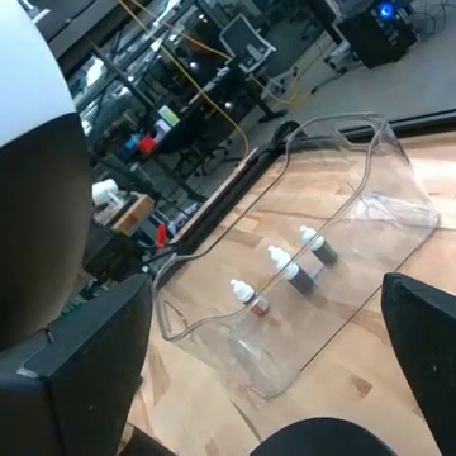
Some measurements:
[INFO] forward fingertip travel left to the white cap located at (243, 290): 0.30 m
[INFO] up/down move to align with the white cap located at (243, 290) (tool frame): 0.17 m down
